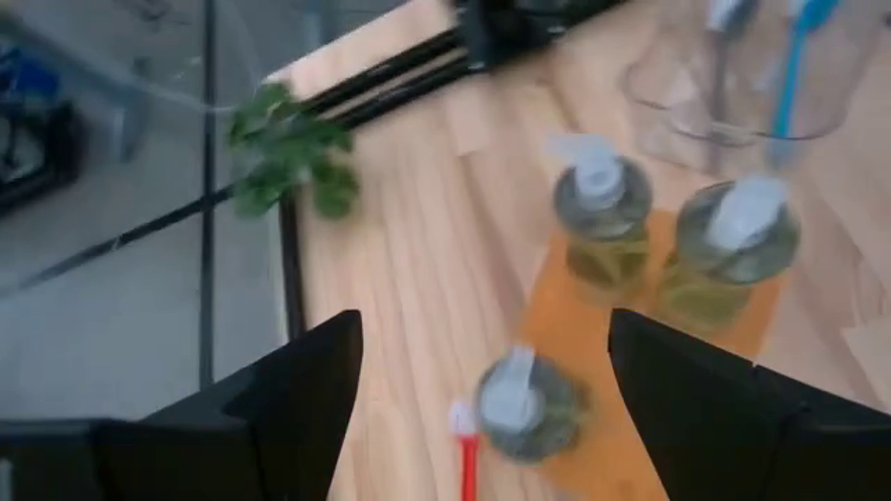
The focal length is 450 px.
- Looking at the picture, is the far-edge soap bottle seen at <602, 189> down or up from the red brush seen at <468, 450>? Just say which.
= up
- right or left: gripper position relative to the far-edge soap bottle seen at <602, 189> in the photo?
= left
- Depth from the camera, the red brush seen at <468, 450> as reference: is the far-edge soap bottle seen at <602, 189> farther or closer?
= closer
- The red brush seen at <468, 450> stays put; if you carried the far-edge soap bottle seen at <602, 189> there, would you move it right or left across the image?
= left
